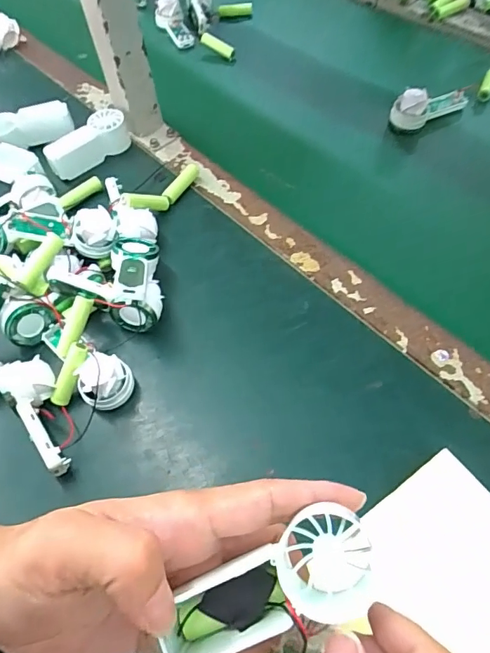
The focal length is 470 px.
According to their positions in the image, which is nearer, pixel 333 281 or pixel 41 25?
pixel 333 281

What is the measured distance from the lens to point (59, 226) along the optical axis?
436 mm

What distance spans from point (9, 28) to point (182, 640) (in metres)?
0.878

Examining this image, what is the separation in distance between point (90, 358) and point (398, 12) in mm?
664

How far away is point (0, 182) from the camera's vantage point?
54.8cm

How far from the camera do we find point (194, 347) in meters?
0.402

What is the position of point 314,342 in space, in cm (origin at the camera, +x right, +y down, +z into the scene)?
(5.8, 1.3, 39.1)

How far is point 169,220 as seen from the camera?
0.481 metres

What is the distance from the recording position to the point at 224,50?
0.658 metres

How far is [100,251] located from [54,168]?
0.161m

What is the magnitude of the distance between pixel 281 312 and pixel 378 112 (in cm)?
29.9

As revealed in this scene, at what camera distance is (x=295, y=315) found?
0.408 meters

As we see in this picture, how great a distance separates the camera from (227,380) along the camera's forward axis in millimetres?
386

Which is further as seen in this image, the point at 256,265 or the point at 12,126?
the point at 12,126

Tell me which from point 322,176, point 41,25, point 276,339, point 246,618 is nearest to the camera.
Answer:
point 246,618

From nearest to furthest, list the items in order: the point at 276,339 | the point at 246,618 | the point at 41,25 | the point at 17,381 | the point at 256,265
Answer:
1. the point at 246,618
2. the point at 17,381
3. the point at 276,339
4. the point at 256,265
5. the point at 41,25

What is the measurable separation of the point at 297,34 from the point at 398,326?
0.544 meters

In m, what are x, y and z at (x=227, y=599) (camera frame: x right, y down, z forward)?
(-0.007, 0.114, 0.196)

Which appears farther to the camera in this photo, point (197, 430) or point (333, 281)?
point (333, 281)

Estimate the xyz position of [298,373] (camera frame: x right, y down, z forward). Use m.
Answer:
(0.043, 0.038, 0.381)

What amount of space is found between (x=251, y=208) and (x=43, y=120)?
289 millimetres

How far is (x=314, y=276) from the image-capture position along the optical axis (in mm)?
428

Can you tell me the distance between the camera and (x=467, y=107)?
0.550 meters
